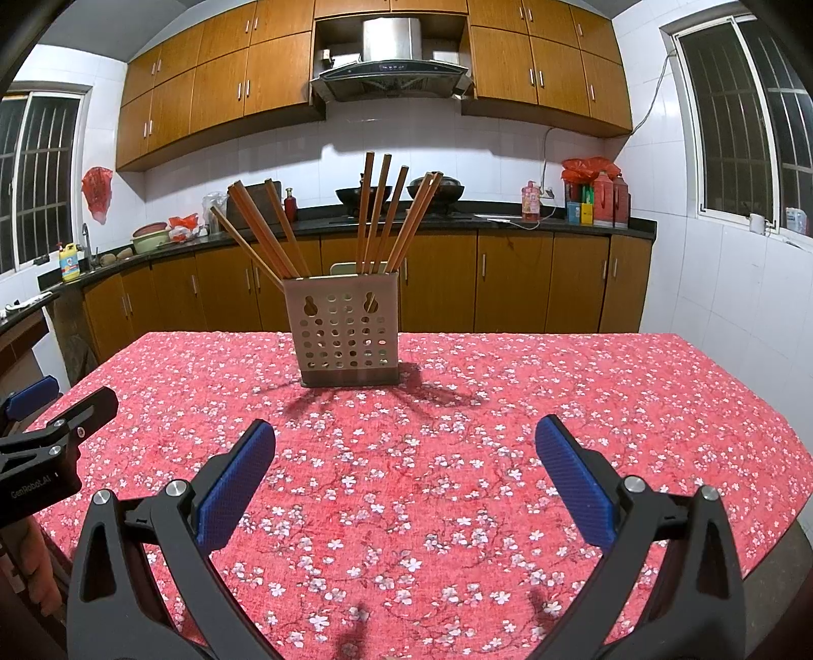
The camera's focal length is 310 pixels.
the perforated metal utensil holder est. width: 5 inches
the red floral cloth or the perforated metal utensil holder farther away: the perforated metal utensil holder
